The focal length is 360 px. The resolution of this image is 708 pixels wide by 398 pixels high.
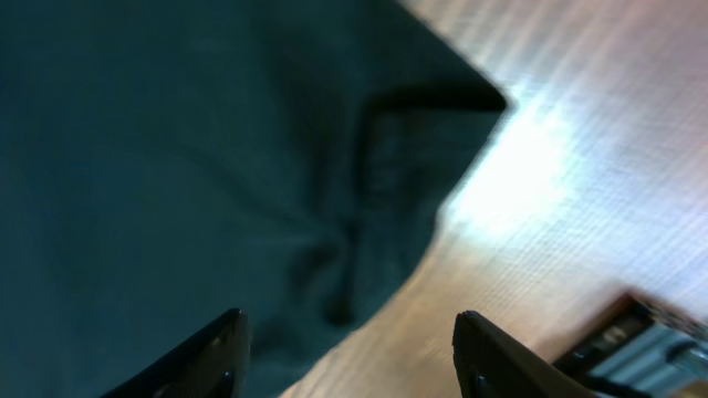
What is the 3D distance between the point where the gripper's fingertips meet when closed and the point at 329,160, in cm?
8.1

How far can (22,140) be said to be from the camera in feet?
0.485

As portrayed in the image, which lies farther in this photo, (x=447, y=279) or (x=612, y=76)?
(x=447, y=279)

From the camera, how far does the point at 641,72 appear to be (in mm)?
140

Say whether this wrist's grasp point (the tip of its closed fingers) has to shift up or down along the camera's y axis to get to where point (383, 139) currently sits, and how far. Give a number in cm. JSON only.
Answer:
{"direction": "up", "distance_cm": 5.9}

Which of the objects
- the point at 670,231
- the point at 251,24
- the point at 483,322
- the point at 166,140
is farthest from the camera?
the point at 670,231

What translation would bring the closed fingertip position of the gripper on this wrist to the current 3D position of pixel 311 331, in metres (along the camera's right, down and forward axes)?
(-0.023, 0.045, 0.119)

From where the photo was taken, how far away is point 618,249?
0.187m

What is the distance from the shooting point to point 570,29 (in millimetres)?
131

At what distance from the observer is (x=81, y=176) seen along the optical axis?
0.515 feet

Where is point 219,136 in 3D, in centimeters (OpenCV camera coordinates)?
(-5.5, -2.5, 15.0)

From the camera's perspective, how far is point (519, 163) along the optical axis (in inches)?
6.29

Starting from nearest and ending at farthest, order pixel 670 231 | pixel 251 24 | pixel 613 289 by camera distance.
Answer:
1. pixel 251 24
2. pixel 670 231
3. pixel 613 289

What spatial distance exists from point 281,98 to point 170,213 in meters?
0.078

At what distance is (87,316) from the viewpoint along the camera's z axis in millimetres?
201

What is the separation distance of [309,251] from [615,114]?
5.90 inches

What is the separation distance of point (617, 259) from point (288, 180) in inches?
7.04

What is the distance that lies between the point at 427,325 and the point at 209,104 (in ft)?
0.555

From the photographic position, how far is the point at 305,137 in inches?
5.94

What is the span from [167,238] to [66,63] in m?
0.083

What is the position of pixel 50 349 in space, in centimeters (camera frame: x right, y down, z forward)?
(-18.1, 9.2, 21.5)

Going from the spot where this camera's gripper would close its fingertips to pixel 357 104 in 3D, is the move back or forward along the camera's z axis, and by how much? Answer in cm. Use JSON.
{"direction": "forward", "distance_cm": 4.9}

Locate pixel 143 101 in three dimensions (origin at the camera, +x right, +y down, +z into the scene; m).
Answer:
(-0.082, -0.038, 0.141)

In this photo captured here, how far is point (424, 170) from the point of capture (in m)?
0.161

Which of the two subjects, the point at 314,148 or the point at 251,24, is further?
the point at 314,148

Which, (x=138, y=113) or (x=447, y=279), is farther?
(x=447, y=279)

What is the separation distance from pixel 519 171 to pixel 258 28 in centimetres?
12.5
